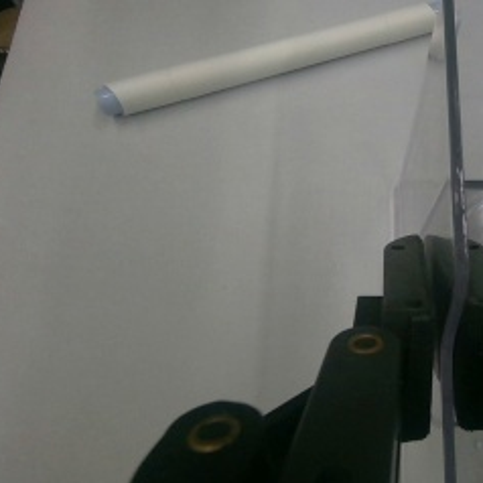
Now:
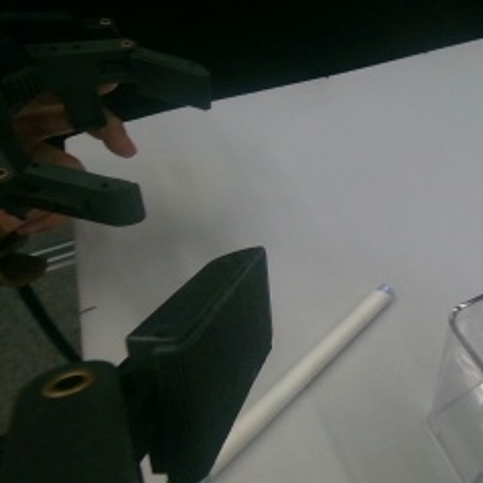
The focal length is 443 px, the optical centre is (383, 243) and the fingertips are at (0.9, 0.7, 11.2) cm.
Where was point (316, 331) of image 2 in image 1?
[327, 22]
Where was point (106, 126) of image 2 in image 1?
out of view
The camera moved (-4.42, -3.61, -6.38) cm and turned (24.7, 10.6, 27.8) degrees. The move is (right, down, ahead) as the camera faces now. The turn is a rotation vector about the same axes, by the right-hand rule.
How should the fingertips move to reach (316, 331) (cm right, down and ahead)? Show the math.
Same point in image 1: (327, 22)
Lens distortion: small
Without the rotation = (327, 22) rotated by (-24.7, -10.6, -27.8) degrees = (202, 284)
Disparity in x = 202 − 316 = -114 px
Pixels from centre = 202 − 383 = -181 px
Depth = (focal length × move right − pixels from centre × move ahead) / disparity = (443 × (-4.42) − (-181) × (-6.38)) / (-114) = (-1958.06 − 1154.78) / (-114) = -3112.84 / (-114) = 27.3 cm
Right of the camera = (x − centre x) × depth / focal length = (316 − 383) × 27.3 / 443 = -4.1 cm
Down from the camera = (y − centre y) × depth / focal length = (331 − 243) × 27.3 / 443 = 5.4 cm
Offset = (right, down, depth) − fingertips = (-4.1, 5.4, 27.3) − (0.9, 0.7, 11.2) = (-5.0, 4.7, 16.1) cm
Between the fingers? no
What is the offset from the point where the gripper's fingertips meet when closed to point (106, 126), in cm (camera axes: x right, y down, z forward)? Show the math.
Same point in image 1: out of view, so can't triangulate
Depth ≈ 24.9 cm
Right of the camera = (x − centre x) × depth / focal length = (106 − 383) × 24.9 / 443 = -15.6 cm
Down from the camera = (y − centre y) × depth / focal length = (126 − 243) × 24.9 / 443 = -6.6 cm
Offset = (right, down, depth) − fingertips = (-15.6, -6.6, 24.9) − (0.9, 0.7, 11.2) = (-16.5, -7.3, 13.7) cm
Between the fingers? no
